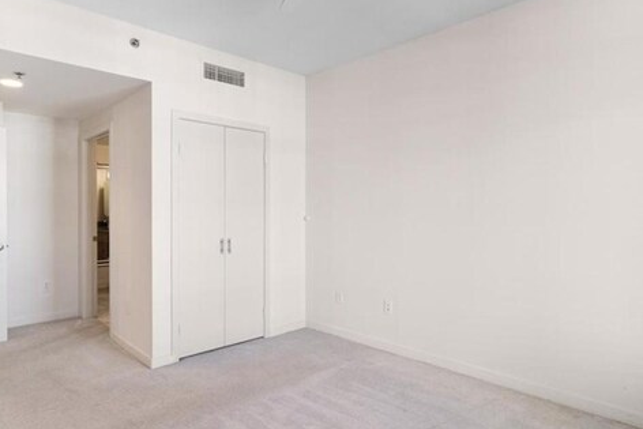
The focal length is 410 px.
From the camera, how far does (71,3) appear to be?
2771mm

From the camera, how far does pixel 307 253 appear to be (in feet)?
15.1

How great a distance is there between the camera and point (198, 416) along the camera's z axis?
2.51 m

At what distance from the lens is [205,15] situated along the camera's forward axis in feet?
10.0

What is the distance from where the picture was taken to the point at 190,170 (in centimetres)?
355

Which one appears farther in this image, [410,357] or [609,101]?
[410,357]

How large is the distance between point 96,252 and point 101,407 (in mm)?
2606

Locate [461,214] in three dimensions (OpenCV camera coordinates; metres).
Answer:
(1.09, 0.00, 3.40)

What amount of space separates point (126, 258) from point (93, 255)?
127 centimetres

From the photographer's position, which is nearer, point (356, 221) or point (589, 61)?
point (589, 61)

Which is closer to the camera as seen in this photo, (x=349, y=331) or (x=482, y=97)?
(x=482, y=97)

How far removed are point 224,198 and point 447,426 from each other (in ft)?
8.41

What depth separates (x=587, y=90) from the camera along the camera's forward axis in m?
2.83

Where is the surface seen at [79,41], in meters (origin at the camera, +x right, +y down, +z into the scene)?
(-1.76, -1.25, 2.84)

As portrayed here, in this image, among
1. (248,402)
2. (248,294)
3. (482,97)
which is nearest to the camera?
(248,402)

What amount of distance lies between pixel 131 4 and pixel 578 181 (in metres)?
3.28

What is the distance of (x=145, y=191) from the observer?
3.37 m

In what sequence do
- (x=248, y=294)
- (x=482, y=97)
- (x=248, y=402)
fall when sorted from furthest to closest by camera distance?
(x=248, y=294)
(x=482, y=97)
(x=248, y=402)

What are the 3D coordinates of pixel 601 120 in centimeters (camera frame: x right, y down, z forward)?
(174, -59, 278)

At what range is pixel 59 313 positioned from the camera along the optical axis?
4484mm

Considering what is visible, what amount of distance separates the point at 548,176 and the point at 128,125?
3417mm

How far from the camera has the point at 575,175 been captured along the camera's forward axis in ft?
9.41

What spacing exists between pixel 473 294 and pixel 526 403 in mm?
806
